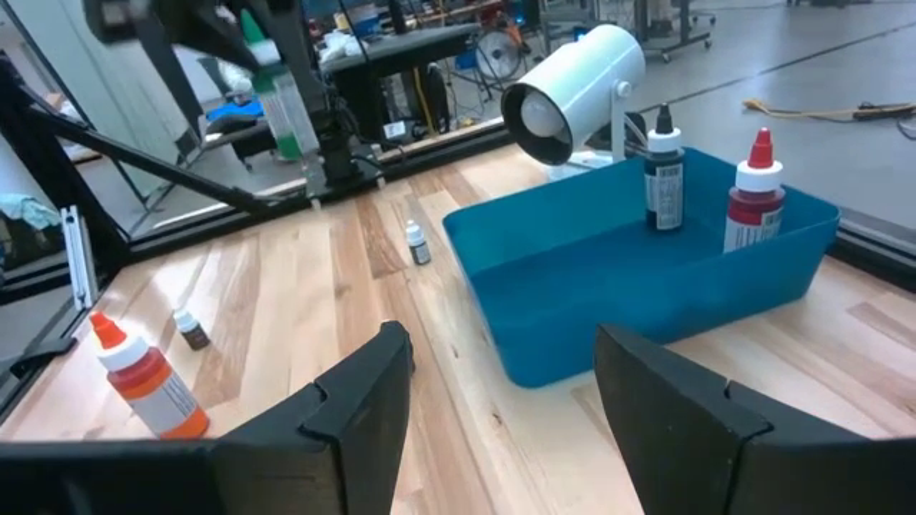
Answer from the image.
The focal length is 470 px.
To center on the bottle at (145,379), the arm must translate left.
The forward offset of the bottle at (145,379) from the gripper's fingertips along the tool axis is 6.8 inches.
